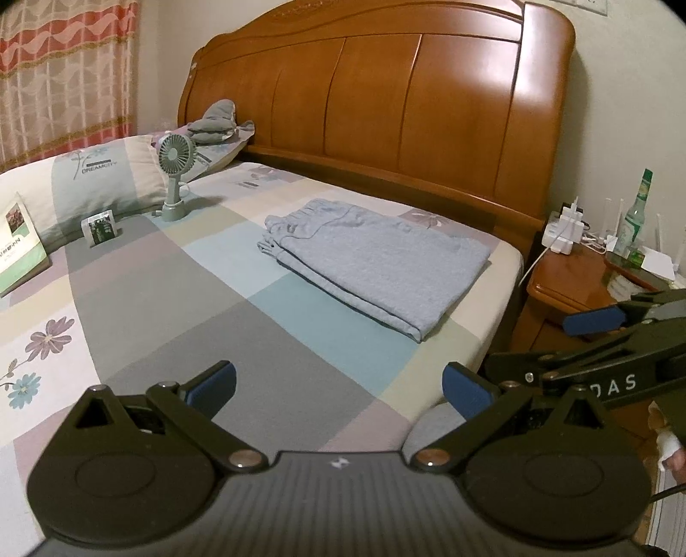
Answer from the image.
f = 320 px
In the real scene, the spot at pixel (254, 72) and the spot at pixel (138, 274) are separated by 37.2 inches, point to point.
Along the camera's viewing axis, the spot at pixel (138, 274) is 19.2 inches out.
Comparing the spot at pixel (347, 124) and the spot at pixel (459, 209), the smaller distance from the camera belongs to the spot at pixel (459, 209).
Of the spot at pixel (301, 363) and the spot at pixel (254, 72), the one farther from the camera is the spot at pixel (254, 72).
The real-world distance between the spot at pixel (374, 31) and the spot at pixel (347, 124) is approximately 11.8 inches.
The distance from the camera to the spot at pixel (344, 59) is 29.3 inches.
